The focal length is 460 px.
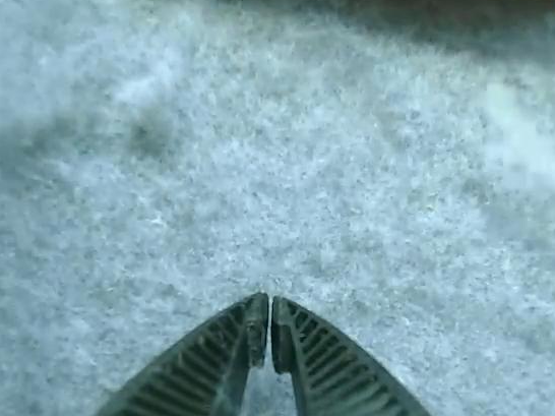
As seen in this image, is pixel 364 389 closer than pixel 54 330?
Yes

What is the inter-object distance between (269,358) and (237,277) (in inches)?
0.99

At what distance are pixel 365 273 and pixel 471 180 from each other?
44 millimetres

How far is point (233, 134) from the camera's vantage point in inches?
5.65

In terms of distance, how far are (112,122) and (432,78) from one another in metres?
0.101

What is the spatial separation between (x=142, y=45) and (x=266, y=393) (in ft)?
0.368

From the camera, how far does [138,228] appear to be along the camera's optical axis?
0.456 feet

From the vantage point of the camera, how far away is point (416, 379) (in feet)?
0.430

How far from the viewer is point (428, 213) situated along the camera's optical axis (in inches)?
5.47

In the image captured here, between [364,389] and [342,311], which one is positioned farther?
[342,311]

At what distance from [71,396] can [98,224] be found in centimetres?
4.9

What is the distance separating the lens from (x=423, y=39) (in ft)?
0.485

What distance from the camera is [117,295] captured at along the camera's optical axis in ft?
0.446

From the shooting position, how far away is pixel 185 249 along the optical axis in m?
0.138

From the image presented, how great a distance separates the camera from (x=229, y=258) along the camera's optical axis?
0.137 m

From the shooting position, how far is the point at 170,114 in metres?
0.145

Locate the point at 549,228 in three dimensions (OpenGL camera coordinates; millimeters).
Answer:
(84, -6, -138)

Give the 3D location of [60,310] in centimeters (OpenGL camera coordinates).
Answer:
(-6.2, -3.0, -13.5)

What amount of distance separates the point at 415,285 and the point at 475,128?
5.3cm

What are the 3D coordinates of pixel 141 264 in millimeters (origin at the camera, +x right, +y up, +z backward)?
(-40, -17, -137)
